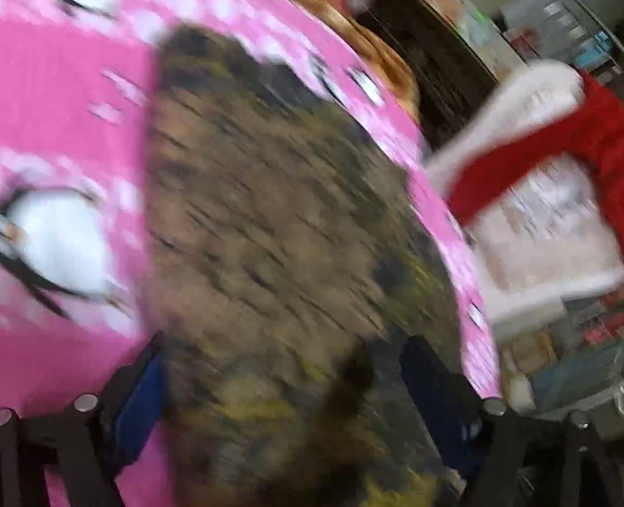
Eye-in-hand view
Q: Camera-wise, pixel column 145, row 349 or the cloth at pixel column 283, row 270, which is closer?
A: Pixel column 145, row 349.
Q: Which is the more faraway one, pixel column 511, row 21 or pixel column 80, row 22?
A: Pixel column 511, row 21.
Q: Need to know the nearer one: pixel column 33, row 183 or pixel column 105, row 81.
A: Pixel column 33, row 183.
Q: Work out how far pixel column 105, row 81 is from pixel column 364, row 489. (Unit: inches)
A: 7.6 inches.
